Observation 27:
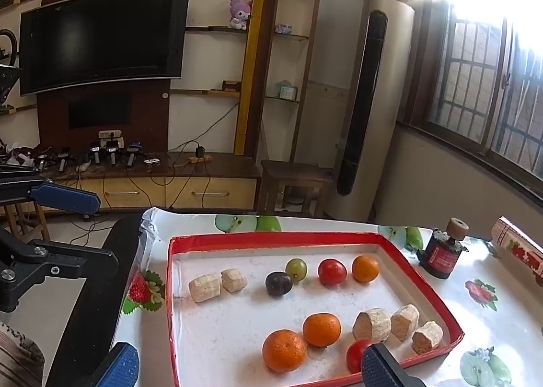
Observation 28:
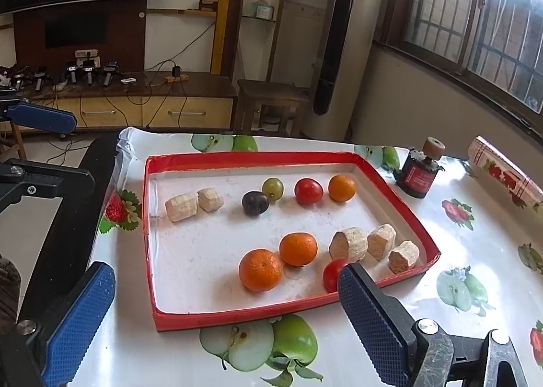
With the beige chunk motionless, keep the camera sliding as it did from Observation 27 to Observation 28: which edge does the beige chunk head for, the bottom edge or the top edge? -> the top edge
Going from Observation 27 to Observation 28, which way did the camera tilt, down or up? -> down
